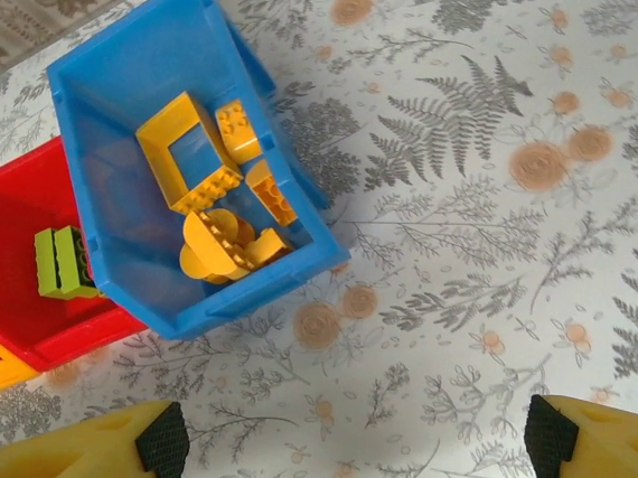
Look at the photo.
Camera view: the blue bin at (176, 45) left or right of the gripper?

The answer is left.

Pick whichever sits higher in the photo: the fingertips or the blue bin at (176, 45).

The blue bin at (176, 45) is higher in the photo.

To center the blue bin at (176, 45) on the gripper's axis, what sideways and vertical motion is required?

Move 5.8 in to the left and 2.9 in up.

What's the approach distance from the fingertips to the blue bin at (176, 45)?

Something like 13.4 in.

